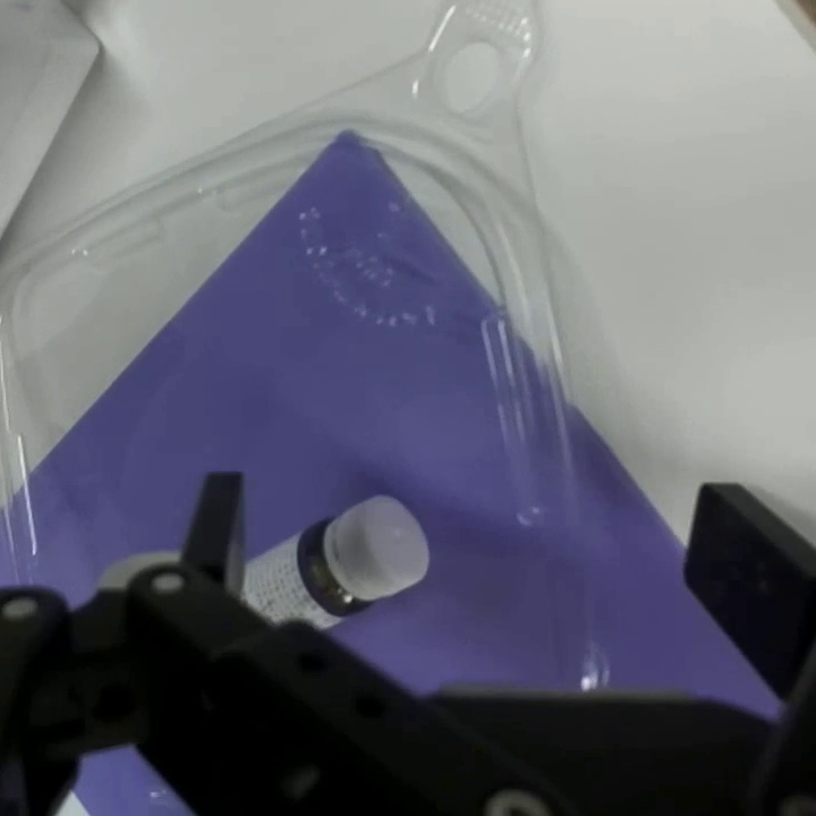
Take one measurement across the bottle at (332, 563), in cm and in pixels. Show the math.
Actual size ≈ 2.3 cm
Endpoints: (313, 525), (356, 612)
Size in pixels = √((356 − 313)² + (612 − 525)²) = 97 px
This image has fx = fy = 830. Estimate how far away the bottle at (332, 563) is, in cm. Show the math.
Distance from the camera = focal length × actual size ÷ size in pixels = 830 × 2.3 ÷ 97 = 19.7 cm
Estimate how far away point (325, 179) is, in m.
0.19
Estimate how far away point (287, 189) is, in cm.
19.5
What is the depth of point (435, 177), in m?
0.18
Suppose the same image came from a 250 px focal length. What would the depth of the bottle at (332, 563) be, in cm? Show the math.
Distance from the camera = focal length × actual size ÷ size in pixels = 250 × 2.3 ÷ 97 = 5.9 cm
